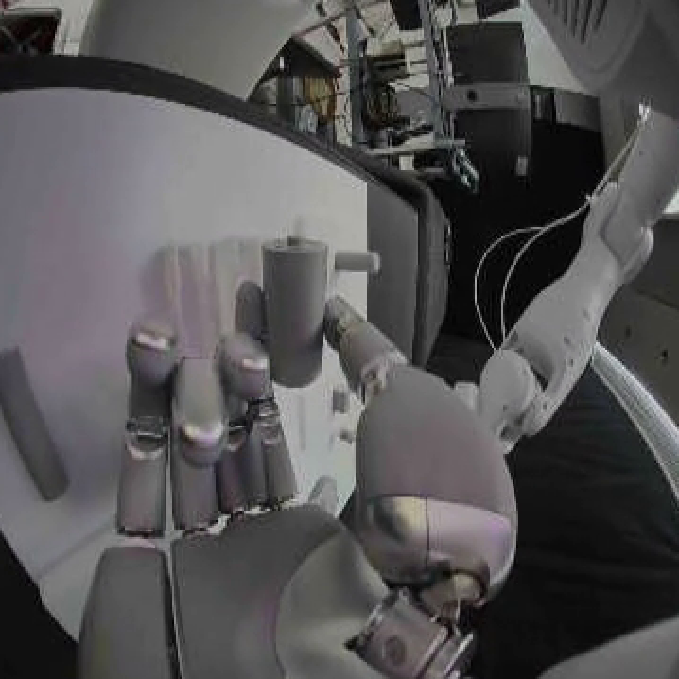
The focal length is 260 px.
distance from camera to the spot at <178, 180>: 4 inches
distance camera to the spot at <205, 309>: 5 inches
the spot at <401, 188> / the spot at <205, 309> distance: 38 inches
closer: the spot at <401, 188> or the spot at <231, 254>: The spot at <231, 254>
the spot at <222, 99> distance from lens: 5 inches
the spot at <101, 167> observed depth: 3 inches
